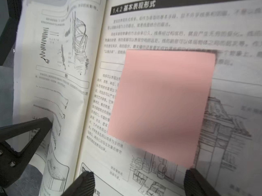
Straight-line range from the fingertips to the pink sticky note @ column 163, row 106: 5.5 cm.
